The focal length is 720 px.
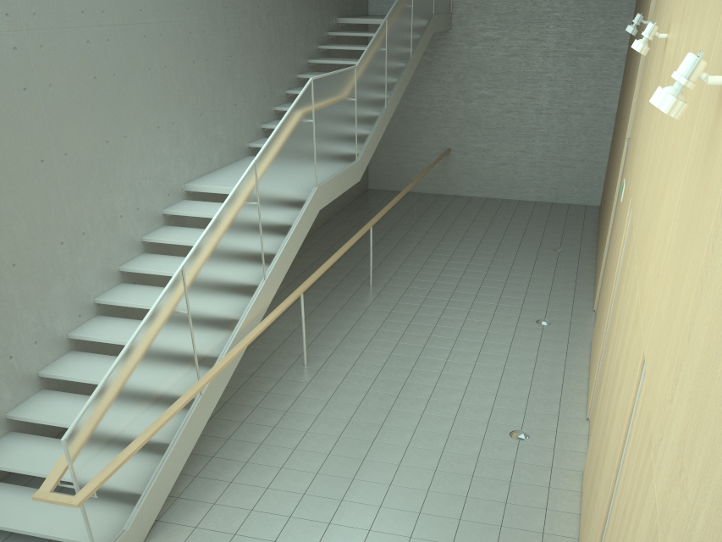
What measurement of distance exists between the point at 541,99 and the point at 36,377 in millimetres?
11179

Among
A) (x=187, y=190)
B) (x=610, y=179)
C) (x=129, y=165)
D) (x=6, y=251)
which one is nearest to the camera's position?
(x=6, y=251)

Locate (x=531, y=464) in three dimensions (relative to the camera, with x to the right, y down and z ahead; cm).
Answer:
(149, 162, 606)

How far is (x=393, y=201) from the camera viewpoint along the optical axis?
1133 cm

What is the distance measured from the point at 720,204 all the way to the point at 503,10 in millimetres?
13223

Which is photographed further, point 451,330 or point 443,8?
point 443,8

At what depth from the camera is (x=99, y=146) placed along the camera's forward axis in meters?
7.29

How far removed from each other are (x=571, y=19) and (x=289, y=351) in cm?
905

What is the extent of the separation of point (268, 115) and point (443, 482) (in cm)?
669

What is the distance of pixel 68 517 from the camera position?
5.08 m

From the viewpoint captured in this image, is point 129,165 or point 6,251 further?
point 129,165

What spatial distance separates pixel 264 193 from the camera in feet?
23.1

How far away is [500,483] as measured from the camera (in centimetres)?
577

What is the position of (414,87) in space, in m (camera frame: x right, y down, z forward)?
(1.04, -3.30, 15.43)

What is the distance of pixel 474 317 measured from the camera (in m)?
9.38

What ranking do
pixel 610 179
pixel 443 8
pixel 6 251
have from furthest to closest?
pixel 443 8, pixel 610 179, pixel 6 251

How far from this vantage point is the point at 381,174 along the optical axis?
52.7 feet

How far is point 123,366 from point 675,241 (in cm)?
347

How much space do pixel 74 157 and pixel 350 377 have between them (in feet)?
10.5

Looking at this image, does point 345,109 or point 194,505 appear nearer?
point 194,505

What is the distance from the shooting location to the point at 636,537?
2439 mm

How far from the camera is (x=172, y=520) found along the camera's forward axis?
5.32m

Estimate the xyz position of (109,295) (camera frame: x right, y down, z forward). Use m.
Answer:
(-2.40, 0.25, 7.22)
